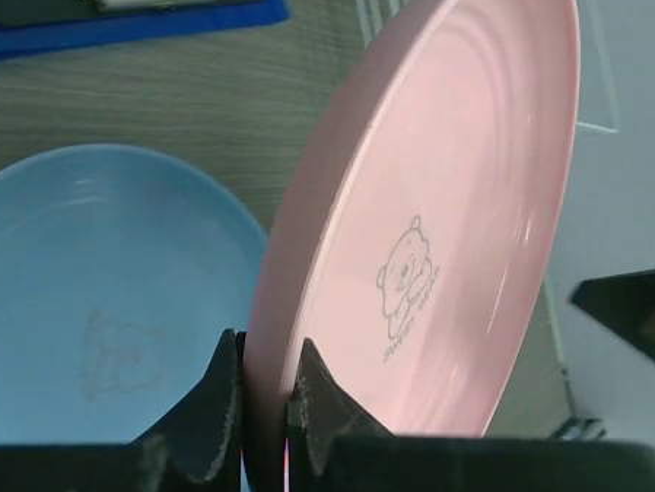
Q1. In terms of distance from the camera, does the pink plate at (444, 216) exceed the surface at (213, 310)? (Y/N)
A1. N

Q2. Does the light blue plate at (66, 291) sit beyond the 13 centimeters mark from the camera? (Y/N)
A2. Y

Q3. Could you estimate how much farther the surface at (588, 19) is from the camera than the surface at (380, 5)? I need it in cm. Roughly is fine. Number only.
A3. 23

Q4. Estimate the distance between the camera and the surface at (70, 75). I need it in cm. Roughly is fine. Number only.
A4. 28

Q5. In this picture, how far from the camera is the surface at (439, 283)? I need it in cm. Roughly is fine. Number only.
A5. 23

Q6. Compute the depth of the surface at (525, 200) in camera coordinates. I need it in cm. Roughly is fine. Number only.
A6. 25

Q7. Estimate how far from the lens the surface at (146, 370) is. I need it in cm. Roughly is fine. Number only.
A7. 27

